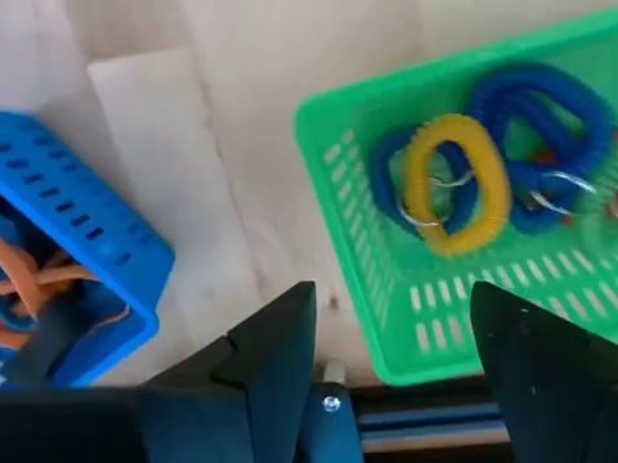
Is the target, the yellow coil, left or right of where the fingers are? Right.
How far forward is the yellow coil, measured from the fingertips along where the gripper points? 66mm.
what sideways move puts the gripper in line with the blue bin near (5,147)? 145mm left.
The blue bin — how far ahead of the fingertips along the approach axis? 63mm.
